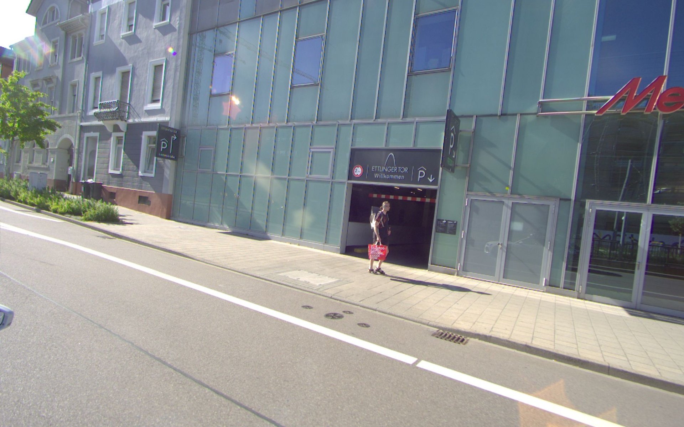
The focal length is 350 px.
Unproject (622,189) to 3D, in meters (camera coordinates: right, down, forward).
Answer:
(6.75, -0.78, 8.49)

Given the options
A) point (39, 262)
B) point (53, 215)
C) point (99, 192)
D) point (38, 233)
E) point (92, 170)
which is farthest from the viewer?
point (92, 170)

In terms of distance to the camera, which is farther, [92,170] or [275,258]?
[92,170]

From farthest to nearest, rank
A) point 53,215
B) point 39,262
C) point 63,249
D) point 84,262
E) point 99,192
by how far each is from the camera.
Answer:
point 99,192 → point 53,215 → point 63,249 → point 84,262 → point 39,262

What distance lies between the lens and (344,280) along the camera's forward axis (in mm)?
8588

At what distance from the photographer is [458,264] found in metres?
10.4

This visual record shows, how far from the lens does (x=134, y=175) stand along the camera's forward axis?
1945 centimetres

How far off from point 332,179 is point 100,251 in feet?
24.1

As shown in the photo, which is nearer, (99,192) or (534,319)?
(534,319)

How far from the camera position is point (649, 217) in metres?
8.22

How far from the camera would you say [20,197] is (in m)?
16.5

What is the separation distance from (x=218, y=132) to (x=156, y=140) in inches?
185

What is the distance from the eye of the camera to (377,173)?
39.2 ft

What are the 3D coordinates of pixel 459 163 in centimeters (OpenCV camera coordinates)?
(348, -172, 1054)

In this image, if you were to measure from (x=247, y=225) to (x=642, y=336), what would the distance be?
13.1 meters

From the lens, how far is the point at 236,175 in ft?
50.9

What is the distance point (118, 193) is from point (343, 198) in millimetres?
15138

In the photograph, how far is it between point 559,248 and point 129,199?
67.7 feet

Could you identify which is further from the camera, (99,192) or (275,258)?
(99,192)

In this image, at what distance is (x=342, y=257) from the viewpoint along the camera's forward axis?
38.9ft

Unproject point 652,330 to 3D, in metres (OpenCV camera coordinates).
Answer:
(5.84, 1.95, 6.64)

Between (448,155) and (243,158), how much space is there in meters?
9.26

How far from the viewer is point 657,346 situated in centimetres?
570
